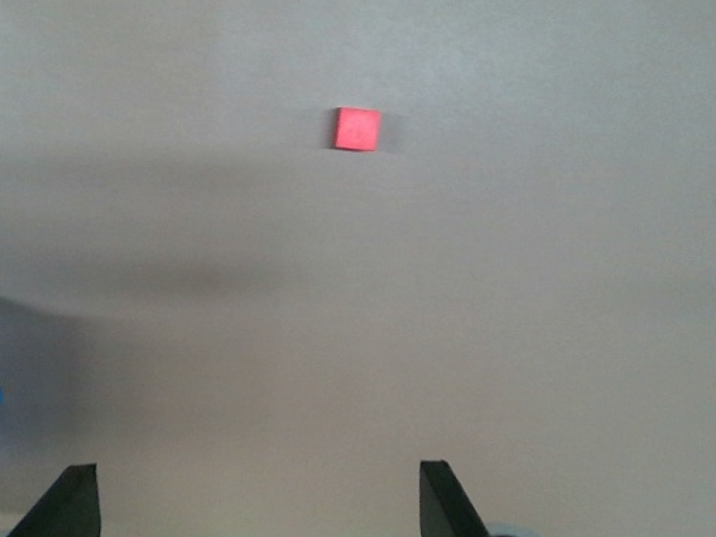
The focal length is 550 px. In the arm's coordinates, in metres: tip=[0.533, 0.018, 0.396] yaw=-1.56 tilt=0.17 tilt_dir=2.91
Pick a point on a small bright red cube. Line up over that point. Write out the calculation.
Small bright red cube: at (359, 123)
Spot straight below the gripper: (296, 223)
Offset right in the image ≈ 0.057 m
Offset up in the image ≈ 0.096 m
Image right, in the arm's axes = (cos(yaw), sin(yaw)) = (cos(-1.56), sin(-1.56)) = (0.011, -1.000)
Image up, in the arm's axes = (-sin(yaw), cos(yaw)) = (1.000, 0.011)
Move = offset right * image right + offset up * image up = 0.057 * (0.011, -1.000) + 0.096 * (1.000, 0.011) = (0.097, -0.056) m
Target = tip + move = (0.533, 0.018) + (0.097, -0.056) = (0.630, -0.038) m
Distance to move = sqrt(0.097^2 + (-0.056)^2) = 0.112 m
Lined up already (within 0.02 m)? 0.112 >= 0.02, so no
